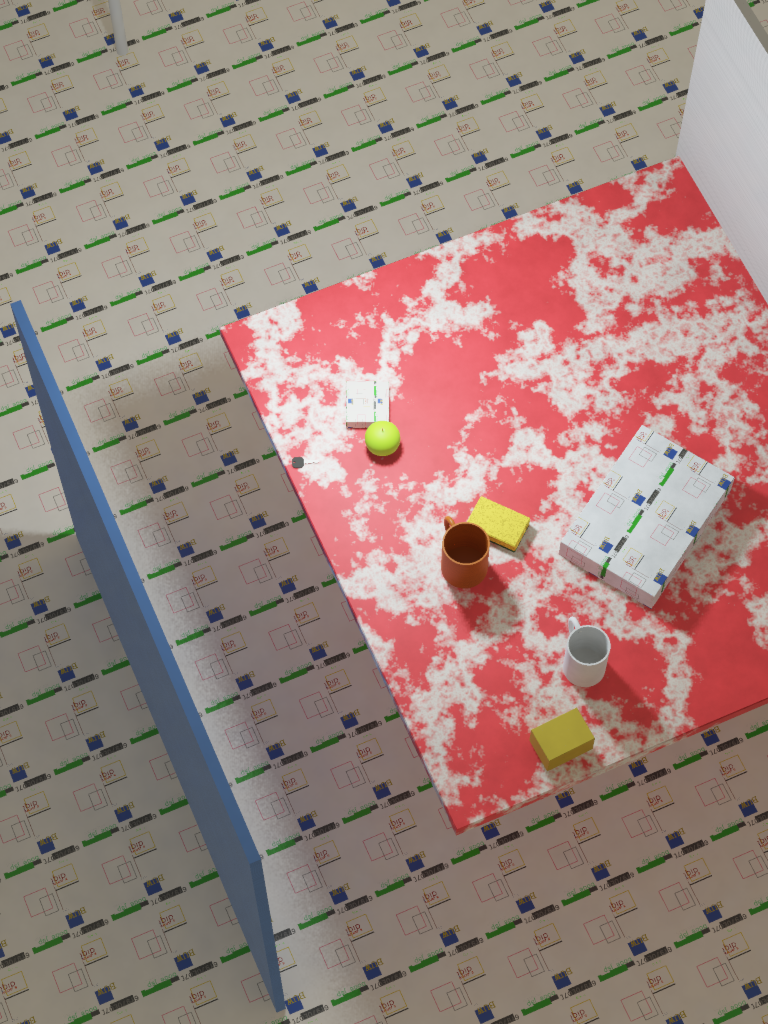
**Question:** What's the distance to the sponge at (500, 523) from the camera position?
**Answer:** Around 4.20 m

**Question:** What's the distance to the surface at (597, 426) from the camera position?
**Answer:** Around 4.32 m

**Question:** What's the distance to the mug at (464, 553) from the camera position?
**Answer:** Around 4.20 m

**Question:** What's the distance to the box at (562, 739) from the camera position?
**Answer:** Around 3.99 m

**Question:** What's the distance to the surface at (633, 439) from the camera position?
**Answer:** Around 4.25 m

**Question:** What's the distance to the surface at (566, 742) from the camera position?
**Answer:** Around 3.99 m

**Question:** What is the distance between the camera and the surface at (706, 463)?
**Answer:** Around 4.23 m

